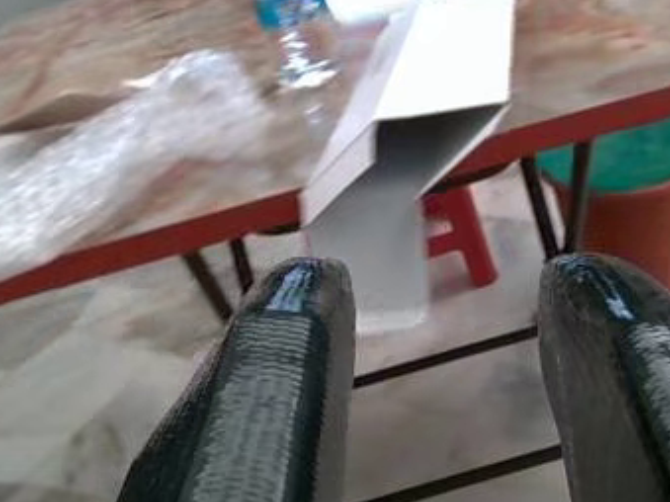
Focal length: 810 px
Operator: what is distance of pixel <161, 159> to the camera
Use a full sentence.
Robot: The estimated depth of pixel <161, 159> from the camera is 44.0 cm.
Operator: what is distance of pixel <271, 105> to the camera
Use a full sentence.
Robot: The estimated depth of pixel <271, 105> from the camera is 53.3 cm.
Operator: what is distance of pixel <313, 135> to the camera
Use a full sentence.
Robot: The estimated depth of pixel <313, 135> from the camera is 46.9 cm.
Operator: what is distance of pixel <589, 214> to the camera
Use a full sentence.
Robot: The estimated depth of pixel <589, 214> from the camera is 129.5 cm.
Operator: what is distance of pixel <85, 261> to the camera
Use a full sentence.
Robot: The estimated depth of pixel <85, 261> from the camera is 41.2 cm.
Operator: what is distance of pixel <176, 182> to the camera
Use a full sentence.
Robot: The estimated depth of pixel <176, 182> from the camera is 44.9 cm.
